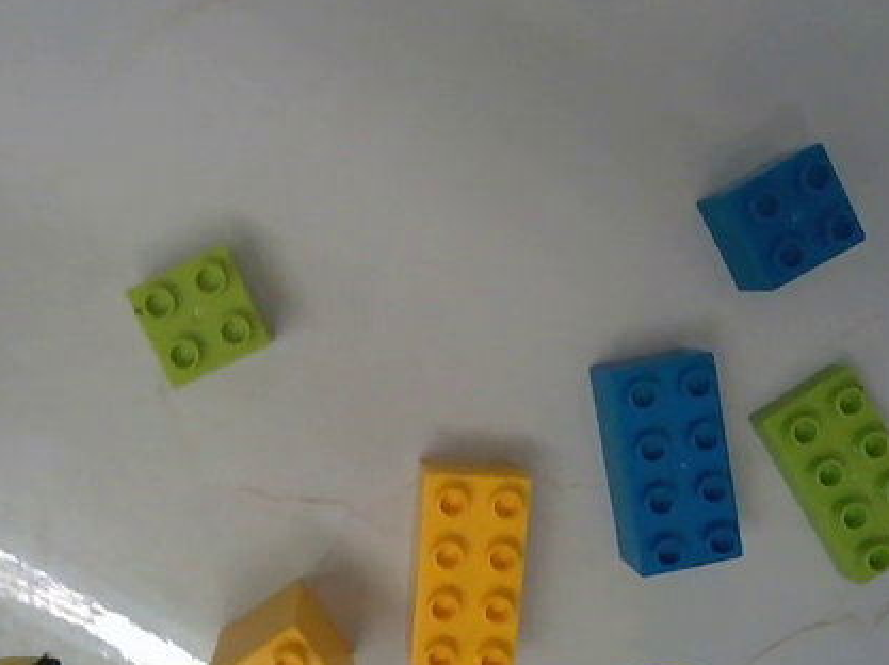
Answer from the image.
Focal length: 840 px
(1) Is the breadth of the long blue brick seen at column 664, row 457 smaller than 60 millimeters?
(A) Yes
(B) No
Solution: A
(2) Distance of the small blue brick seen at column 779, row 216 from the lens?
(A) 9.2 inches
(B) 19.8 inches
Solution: A
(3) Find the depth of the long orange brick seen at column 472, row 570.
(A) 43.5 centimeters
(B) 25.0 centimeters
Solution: B
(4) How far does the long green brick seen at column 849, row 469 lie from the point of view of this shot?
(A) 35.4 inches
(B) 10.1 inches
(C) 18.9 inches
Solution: B
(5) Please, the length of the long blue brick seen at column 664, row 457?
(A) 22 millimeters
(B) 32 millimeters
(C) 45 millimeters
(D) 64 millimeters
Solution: D
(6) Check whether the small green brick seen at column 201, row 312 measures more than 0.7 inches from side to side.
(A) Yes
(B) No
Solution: A
